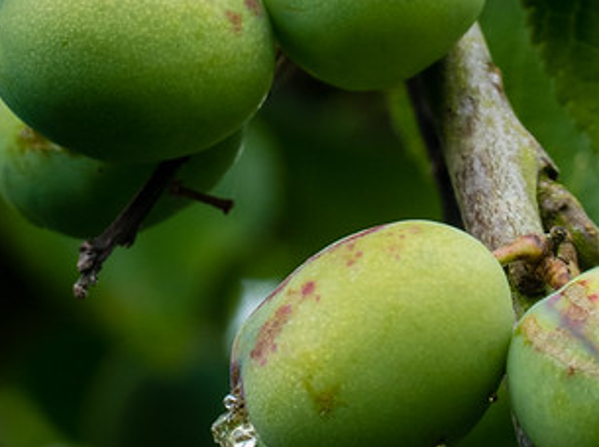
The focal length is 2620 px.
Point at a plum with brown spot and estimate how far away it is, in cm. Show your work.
Position in the image: (376, 351)
Edge pixels: (258, 434), (497, 265)
Apparent size = sqrt((497 - 258)^2 + (434 - 265)^2) = 293 px
Physical size: about 3.6 cm
Distance from the camera = focal length * physical size / apparent size = 2620 * 3.6 / 293 = 32.2 cm
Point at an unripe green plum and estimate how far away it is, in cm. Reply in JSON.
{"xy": [130, 40], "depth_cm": 33.3}
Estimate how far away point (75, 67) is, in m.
0.332
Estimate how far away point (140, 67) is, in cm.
33.2
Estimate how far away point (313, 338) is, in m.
0.323
